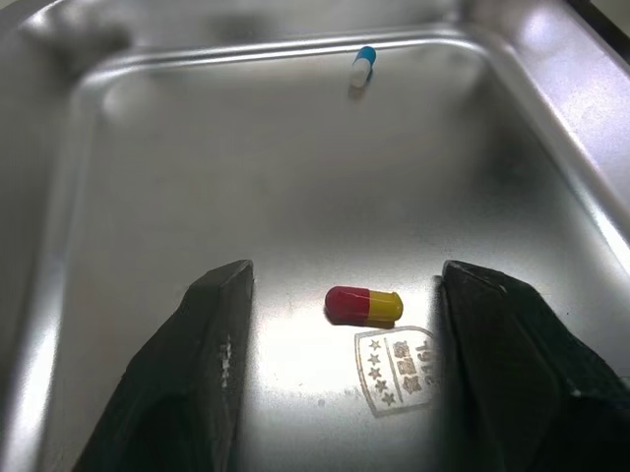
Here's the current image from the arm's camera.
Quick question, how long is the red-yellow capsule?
0.8 inches
